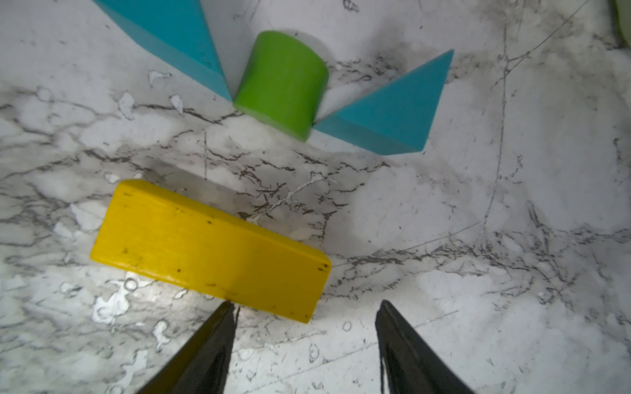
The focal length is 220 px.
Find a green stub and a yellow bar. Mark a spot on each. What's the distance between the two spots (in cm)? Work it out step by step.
Green stub: pixel (286, 76), depth: about 8.5 cm
Yellow bar: pixel (165, 237), depth: about 8.2 cm
Offset in the image plane: about 7.3 cm
Depth offset = 8.5 - 8.2 = 0.3 cm
Straight-line distance = sqrt(offset in the image plane^2 + depth offset^2) = sqrt(7.3^2 + 0.3^2) = 7.3 cm
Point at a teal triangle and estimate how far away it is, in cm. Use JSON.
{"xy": [384, 123], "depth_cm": 8.3}
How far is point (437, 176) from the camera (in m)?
0.125
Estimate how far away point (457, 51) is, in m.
0.121
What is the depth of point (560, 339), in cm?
16.4
